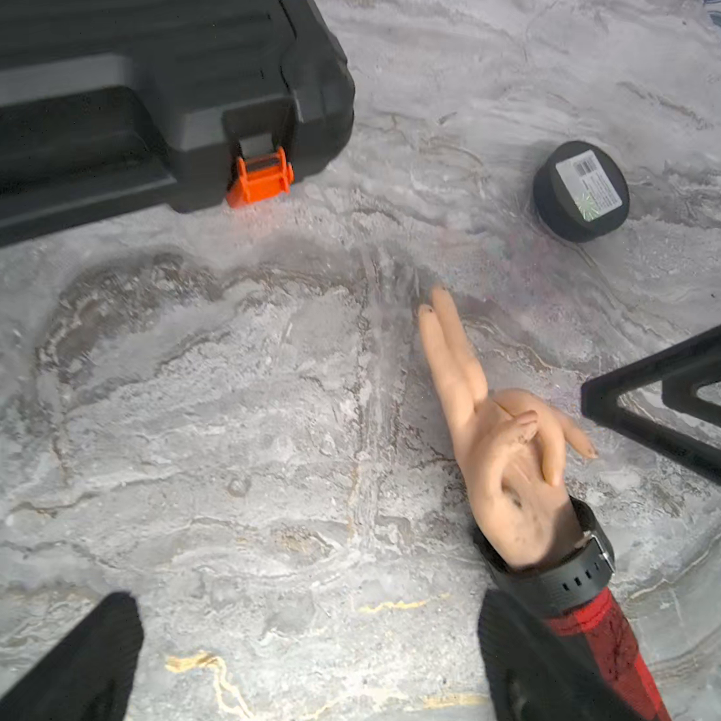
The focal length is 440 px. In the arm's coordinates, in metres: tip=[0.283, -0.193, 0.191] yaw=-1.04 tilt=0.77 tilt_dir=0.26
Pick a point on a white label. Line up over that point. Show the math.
White label: pixel (582, 190)
Going straight down, the gripper lands at: (233, 543)
Offset right in the picture ≈ 0.276 m
Offset up in the picture ≈ 0.259 m
Picture right, in the arm's axes = (cos(yaw), sin(yaw)) = (cos(-1.04), sin(-1.04)) = (0.506, -0.862)
Picture up, in the arm's axes = (-sin(yaw), cos(yaw)) = (0.862, 0.506)
Move = offset right × picture right + offset up × picture up = 0.276 × (0.506, -0.862) + 0.259 × (0.862, 0.506) = (0.363, -0.107) m
New position = tip + move = (0.283, -0.193) + (0.363, -0.107) = (0.646, -0.300) m
Length of the move = √(0.363² + (-0.107)²) = 0.378 m
Lined up before moving (within 0.02 m)? 0.378 ≥ 0.02, so no
